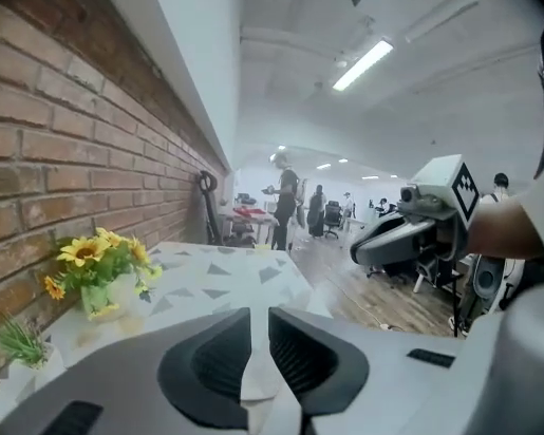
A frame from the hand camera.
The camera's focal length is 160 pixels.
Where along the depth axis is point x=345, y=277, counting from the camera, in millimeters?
About 2161 mm.
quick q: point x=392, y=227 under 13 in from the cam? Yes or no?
Yes.
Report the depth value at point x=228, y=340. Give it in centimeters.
Roughly 7.6 cm.
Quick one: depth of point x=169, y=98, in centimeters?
Somewhere near 53.5 cm.
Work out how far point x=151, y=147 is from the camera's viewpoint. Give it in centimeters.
48.7 cm or so.
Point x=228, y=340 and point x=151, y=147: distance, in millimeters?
Just about 688 mm.
